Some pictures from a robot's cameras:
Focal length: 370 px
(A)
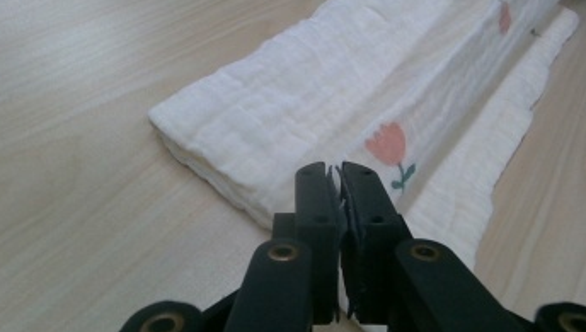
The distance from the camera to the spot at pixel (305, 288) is 6 cm.
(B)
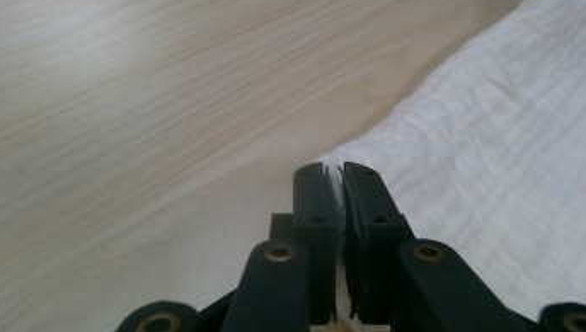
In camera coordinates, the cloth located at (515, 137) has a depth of 17 cm.
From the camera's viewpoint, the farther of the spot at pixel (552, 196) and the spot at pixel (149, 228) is the spot at pixel (552, 196).
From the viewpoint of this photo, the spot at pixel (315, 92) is 18 cm away.
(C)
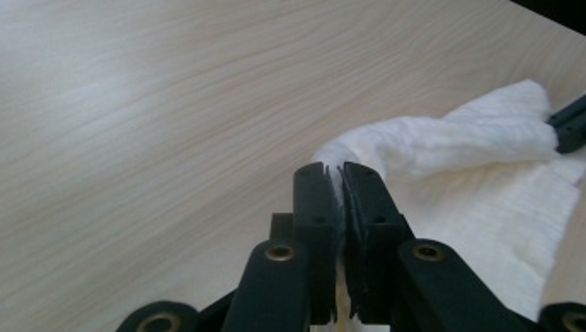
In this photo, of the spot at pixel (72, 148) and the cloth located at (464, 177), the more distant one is the cloth located at (464, 177).
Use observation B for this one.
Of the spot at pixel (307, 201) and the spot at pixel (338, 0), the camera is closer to the spot at pixel (307, 201).
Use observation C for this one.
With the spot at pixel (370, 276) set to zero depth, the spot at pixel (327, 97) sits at 19 cm.
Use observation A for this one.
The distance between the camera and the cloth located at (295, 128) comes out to 16 cm.
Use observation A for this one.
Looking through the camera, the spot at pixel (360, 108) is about 17 cm away.
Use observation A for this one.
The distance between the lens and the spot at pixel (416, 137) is 17 cm.
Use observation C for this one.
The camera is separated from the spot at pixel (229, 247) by 17 cm.
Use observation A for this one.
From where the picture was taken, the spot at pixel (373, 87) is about 18 cm away.
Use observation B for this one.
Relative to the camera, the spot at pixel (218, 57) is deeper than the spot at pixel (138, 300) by 7 cm.
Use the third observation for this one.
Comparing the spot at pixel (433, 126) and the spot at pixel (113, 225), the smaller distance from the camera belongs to the spot at pixel (113, 225).
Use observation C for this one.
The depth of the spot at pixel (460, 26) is 39 cm.
